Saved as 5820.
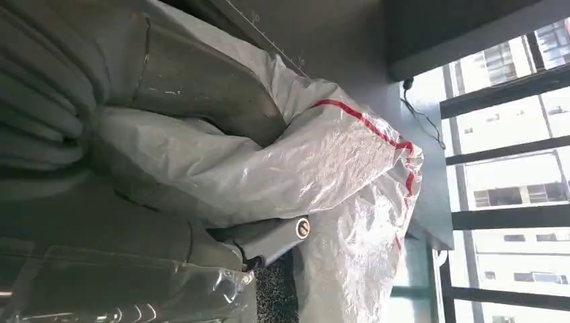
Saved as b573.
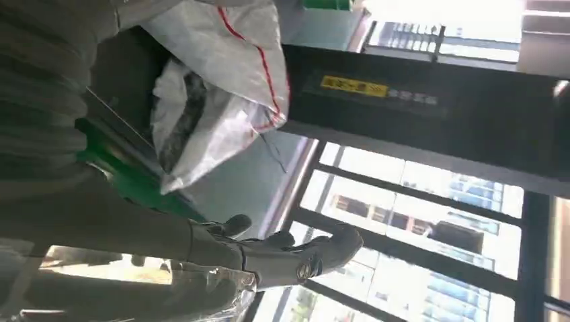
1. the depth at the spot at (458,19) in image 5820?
12.9 inches.
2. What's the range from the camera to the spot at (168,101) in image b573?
13.7 inches.
